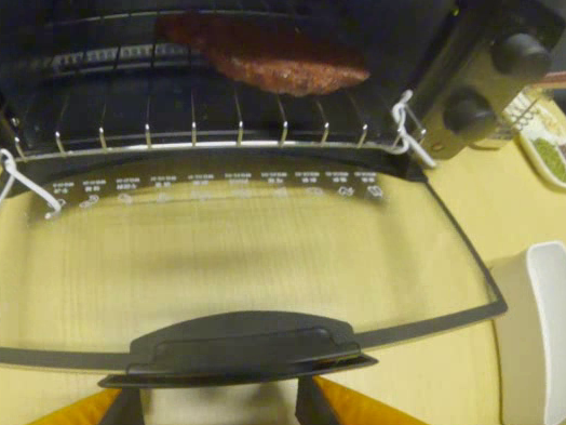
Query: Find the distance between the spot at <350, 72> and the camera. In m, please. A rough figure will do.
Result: About 0.19 m.
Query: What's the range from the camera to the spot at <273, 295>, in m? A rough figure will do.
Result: About 0.18 m.
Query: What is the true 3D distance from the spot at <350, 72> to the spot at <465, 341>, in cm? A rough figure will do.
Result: About 20 cm.
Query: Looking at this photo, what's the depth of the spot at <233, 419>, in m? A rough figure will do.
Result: About 0.15 m.
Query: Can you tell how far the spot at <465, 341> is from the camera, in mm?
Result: About 193 mm.
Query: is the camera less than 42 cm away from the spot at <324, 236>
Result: Yes.
